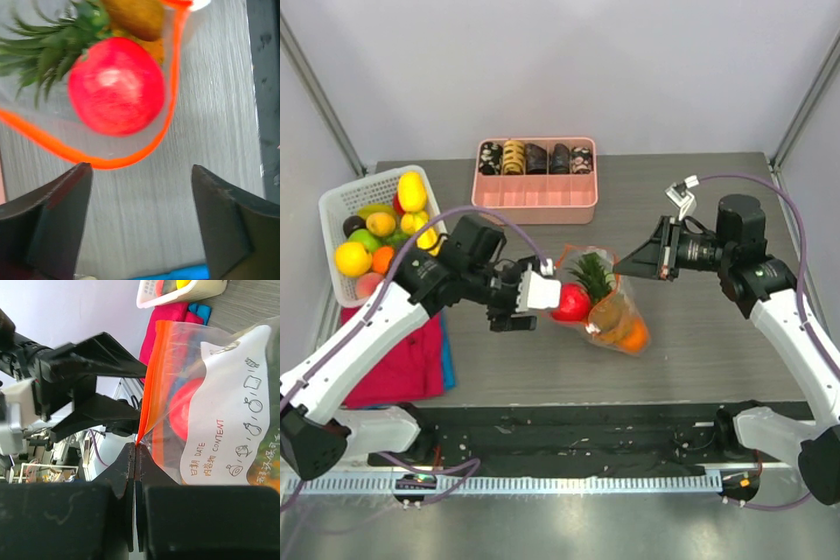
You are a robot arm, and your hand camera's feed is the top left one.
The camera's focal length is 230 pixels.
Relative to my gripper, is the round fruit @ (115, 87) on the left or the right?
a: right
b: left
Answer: b
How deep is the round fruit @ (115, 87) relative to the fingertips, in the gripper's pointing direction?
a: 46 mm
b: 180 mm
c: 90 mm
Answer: a
